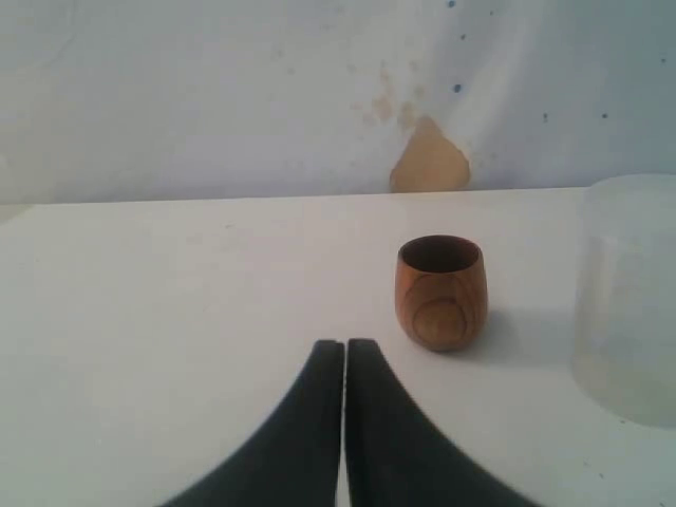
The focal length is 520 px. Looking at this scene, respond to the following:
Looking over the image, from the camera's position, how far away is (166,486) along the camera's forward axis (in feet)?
1.083

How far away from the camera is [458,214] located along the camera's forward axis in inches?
26.44

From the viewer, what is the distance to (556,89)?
2.249 feet

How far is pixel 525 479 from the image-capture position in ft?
1.031

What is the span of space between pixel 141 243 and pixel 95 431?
1.076 ft

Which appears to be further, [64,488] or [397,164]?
[397,164]

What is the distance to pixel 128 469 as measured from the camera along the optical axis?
345mm

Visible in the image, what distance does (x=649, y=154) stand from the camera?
0.704 m

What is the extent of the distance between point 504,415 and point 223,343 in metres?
0.239

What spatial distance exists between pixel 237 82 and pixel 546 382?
564 mm

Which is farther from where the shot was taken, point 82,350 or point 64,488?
point 82,350

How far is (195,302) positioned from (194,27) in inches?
15.69

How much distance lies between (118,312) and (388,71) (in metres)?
0.453

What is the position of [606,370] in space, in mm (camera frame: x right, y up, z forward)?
(200, -104, 389)

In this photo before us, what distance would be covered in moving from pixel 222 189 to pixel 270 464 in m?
0.780

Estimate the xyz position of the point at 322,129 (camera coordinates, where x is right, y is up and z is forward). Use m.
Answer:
(-0.021, 0.147, 0.757)

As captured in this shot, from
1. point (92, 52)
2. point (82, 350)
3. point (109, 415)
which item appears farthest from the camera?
point (92, 52)

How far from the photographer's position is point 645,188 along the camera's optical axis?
700mm

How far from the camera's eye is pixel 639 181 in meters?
0.719

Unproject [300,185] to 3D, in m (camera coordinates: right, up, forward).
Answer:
(-0.056, 0.069, 0.802)

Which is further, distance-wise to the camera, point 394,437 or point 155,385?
point 155,385

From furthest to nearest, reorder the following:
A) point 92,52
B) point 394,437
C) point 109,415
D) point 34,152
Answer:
1. point 34,152
2. point 92,52
3. point 109,415
4. point 394,437

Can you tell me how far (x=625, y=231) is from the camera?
1.926 feet
